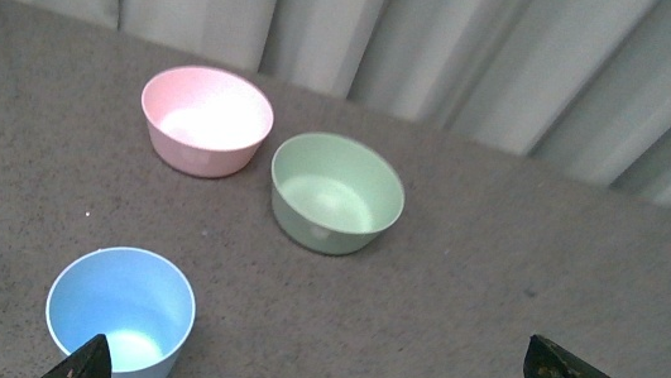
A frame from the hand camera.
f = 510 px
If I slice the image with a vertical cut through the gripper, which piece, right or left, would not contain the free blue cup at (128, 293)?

right

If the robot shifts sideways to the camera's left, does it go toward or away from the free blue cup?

toward

